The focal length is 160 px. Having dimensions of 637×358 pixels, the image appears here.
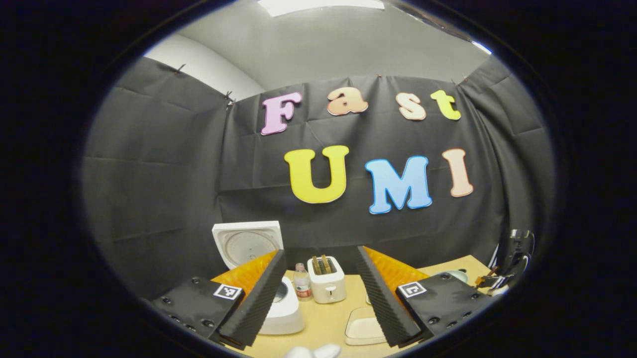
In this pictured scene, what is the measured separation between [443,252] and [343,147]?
3.115ft

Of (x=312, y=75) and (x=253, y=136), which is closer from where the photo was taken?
(x=253, y=136)

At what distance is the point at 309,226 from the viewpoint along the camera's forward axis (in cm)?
85.5

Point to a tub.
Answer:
[363, 327]

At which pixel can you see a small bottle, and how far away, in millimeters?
(301, 288), 499 millimeters

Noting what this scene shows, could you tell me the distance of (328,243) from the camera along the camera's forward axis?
0.828 meters

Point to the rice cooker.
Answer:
(283, 310)

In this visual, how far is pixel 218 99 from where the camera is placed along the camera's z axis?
3.220 feet

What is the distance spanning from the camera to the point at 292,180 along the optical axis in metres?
0.886

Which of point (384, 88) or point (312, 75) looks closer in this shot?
point (384, 88)

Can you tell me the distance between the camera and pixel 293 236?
867 millimetres

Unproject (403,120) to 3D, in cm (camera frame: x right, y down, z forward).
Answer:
(50.4, -41.3, 79.2)

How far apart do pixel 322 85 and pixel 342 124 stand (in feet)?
1.457

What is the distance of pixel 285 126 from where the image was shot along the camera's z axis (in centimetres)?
96.8

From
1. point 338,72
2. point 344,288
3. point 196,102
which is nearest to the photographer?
point 344,288

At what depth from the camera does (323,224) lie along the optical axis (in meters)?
0.842

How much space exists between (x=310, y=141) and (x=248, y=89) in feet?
7.991

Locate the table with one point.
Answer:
(328,318)

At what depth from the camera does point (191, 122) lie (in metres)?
0.740

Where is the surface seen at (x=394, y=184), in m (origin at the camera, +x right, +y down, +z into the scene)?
(0.397, 0.024, 0.775)

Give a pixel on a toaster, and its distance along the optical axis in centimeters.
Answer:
(326, 284), 45.7 centimeters

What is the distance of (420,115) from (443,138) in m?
0.217
